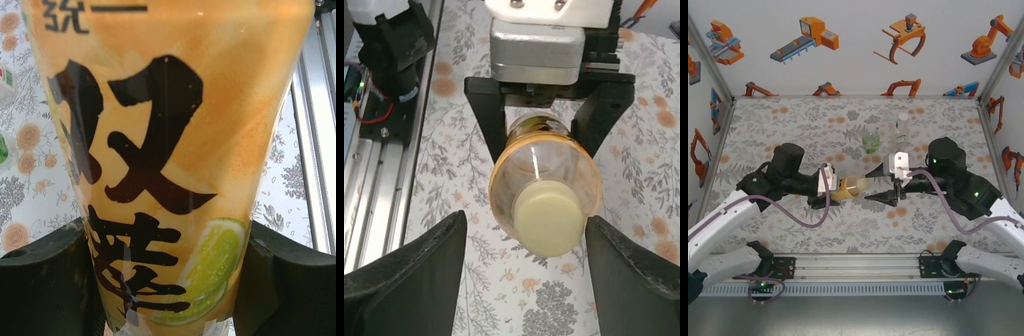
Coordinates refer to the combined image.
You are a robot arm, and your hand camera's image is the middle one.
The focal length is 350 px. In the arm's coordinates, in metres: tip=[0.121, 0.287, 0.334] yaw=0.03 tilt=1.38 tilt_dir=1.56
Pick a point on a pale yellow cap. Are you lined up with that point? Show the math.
Pale yellow cap: pixel (548, 220)
Spot straight below the gripper: (525, 222)
Offset right in the picture ~ 0.008 m
Offset up in the picture ~ 0.000 m
Picture right, in the arm's axes = (cos(yaw), sin(yaw)) = (cos(0.03), sin(0.03)) = (1.000, 0.030)
Picture up, in the arm's axes = (-sin(yaw), cos(yaw)) = (-0.030, 1.000)
Move = offset right * picture right + offset up * picture up = 0.008 * (1.000, 0.030) + 0.000 * (-0.030, 1.000) = (0.008, 0.000) m
New position = tip + move = (0.121, 0.287) + (0.008, 0.000) = (0.129, 0.287) m
Length of the move = sqrt(0.008**2 + 0.000**2) = 0.008 m
Lined up (within 0.02 m)? 0.008 < 0.02, so yes
